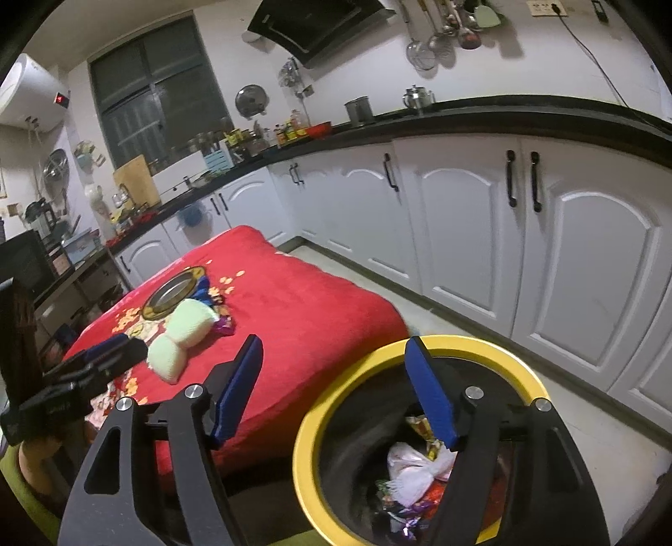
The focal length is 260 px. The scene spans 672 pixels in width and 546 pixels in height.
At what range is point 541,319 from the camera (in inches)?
20.17

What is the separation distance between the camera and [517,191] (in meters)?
0.425

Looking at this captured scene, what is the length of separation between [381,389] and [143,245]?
1729 millimetres

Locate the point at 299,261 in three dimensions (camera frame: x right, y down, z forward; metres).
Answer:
(-0.062, -0.025, 0.459)

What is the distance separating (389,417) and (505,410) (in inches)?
13.16

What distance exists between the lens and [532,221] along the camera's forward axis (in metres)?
0.427

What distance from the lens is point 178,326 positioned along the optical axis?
322mm

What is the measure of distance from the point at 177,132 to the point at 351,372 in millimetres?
2428

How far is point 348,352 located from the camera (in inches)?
11.43

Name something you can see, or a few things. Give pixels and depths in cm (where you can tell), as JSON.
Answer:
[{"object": "gold-rimmed metal plate", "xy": [170, 294]}, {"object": "red flowered cloth", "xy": [303, 307], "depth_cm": 34.2}, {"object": "white tissue", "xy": [410, 466], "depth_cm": 33.5}]

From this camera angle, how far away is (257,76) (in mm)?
1765

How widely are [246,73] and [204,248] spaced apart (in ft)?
6.815

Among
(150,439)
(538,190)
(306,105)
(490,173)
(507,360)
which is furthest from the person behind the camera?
(306,105)

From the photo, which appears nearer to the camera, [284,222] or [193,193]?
[193,193]

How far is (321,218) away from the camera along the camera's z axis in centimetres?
140.4

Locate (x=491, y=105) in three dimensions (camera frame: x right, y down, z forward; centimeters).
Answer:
(63.5, -68.8, 72.7)

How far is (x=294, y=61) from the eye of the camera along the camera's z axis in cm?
153.8
